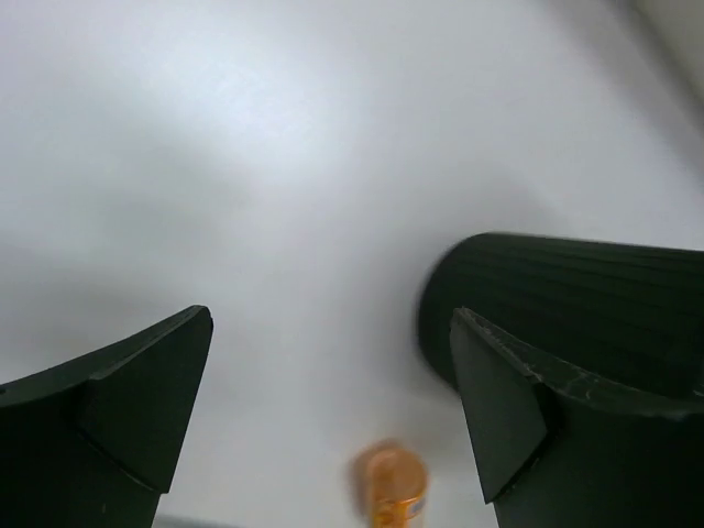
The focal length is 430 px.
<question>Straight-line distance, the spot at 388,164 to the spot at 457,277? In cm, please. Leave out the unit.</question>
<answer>13.0</answer>
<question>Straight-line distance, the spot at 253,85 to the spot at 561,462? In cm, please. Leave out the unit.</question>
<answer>35.9</answer>
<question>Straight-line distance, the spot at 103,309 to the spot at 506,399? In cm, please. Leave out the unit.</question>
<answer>34.1</answer>
